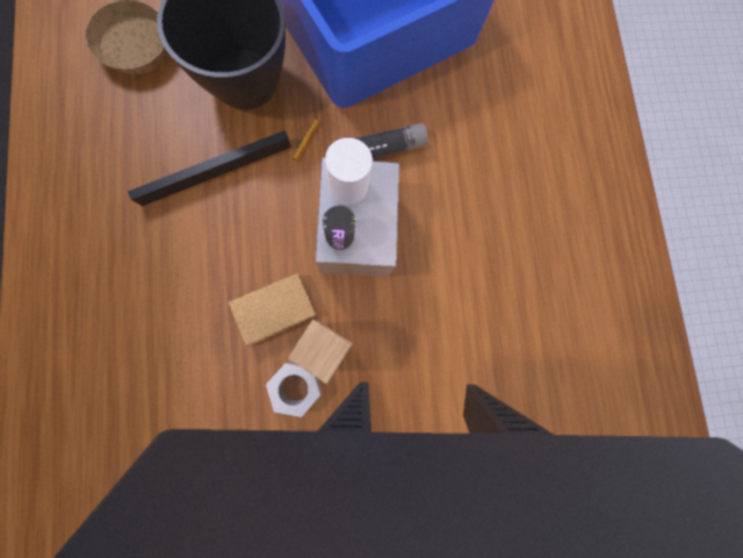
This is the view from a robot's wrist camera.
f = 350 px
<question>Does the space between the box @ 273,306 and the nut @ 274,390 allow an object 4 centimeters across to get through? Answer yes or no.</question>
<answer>no</answer>
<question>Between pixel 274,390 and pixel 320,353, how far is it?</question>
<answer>8 centimeters</answer>
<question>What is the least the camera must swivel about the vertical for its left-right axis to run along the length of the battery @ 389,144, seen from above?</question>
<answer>16°</answer>
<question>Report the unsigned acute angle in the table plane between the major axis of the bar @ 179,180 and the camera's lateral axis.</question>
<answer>26°</answer>
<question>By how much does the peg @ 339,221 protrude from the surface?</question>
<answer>3 centimeters</answer>
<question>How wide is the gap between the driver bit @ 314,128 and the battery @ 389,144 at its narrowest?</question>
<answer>4 centimeters</answer>
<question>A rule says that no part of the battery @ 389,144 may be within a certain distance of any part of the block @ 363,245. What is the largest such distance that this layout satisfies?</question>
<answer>2 centimeters</answer>
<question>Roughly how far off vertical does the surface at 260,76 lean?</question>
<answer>8°</answer>
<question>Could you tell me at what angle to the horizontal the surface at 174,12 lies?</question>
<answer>83°</answer>
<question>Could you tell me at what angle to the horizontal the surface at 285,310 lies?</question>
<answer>0°</answer>
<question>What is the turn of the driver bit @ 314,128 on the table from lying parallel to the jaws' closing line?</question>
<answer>65°</answer>
